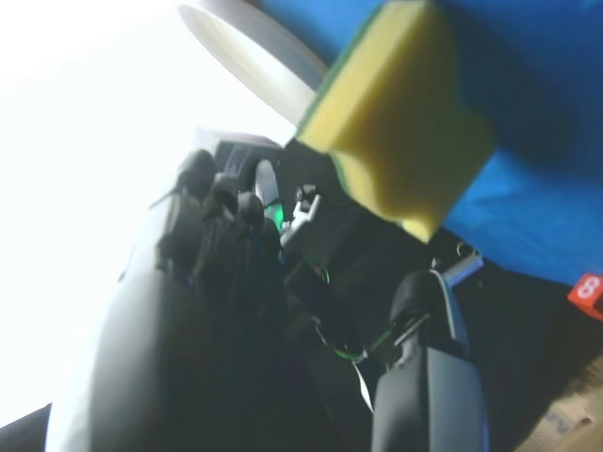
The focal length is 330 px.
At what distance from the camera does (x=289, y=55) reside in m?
0.181

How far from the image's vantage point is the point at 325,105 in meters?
0.137

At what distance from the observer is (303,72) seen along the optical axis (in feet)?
0.604

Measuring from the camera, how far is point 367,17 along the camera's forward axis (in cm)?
13.6
